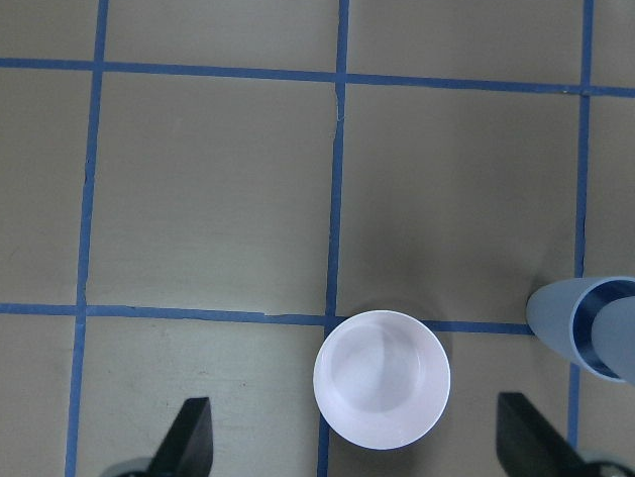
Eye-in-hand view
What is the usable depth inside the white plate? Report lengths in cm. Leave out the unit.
4.1

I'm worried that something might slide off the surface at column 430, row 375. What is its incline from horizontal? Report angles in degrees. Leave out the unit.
68

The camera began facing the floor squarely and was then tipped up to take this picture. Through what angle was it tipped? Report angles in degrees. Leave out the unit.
2

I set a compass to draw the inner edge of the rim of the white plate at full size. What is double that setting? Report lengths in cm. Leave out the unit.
11.0

